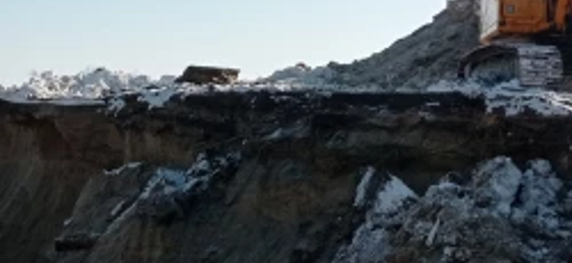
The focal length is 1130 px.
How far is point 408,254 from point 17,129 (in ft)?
27.0

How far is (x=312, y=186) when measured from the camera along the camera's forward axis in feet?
34.3

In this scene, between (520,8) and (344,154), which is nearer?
(344,154)

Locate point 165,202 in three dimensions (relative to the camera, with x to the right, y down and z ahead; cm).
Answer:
(-119, 70, 1113)

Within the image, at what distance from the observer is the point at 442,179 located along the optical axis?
9.68 m

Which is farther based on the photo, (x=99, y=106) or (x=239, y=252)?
(x=99, y=106)

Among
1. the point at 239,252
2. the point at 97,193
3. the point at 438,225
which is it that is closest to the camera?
the point at 438,225

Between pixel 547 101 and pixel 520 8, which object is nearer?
pixel 547 101

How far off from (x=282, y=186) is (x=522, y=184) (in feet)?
8.05

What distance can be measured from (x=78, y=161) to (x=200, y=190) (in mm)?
3499

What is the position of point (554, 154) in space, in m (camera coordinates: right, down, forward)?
(2.22, 0.19, 9.34)

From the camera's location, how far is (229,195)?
11.1 metres

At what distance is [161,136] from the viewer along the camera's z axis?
12.7 m

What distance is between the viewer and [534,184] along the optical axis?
915 cm

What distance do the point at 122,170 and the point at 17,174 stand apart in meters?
2.97

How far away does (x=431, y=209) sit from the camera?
918cm

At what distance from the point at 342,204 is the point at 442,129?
113 centimetres

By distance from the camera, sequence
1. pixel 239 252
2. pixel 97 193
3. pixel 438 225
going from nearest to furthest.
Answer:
pixel 438 225
pixel 239 252
pixel 97 193

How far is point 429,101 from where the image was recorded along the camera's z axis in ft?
33.4

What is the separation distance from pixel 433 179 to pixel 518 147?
822 millimetres

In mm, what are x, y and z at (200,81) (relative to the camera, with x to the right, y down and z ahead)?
(-1212, -710, 15859)

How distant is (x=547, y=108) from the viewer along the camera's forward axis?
9379 mm

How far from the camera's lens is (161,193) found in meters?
11.3
